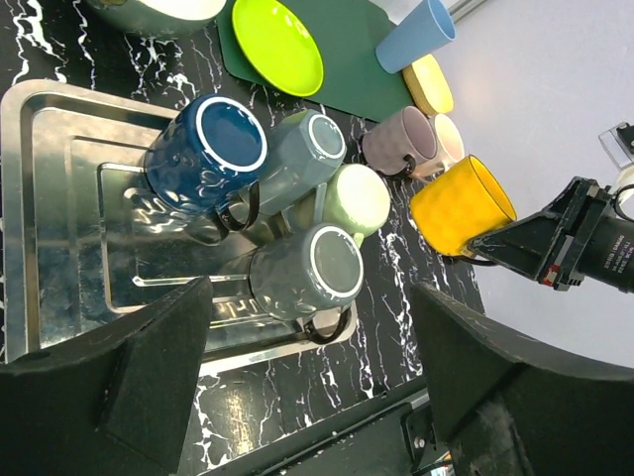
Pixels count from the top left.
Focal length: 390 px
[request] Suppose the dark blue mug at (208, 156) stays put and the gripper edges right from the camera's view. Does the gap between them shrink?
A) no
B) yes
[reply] A) no
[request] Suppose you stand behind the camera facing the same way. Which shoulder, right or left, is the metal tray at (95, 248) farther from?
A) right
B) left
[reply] A) right
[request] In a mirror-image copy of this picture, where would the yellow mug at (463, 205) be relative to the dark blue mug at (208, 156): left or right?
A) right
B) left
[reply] B) left
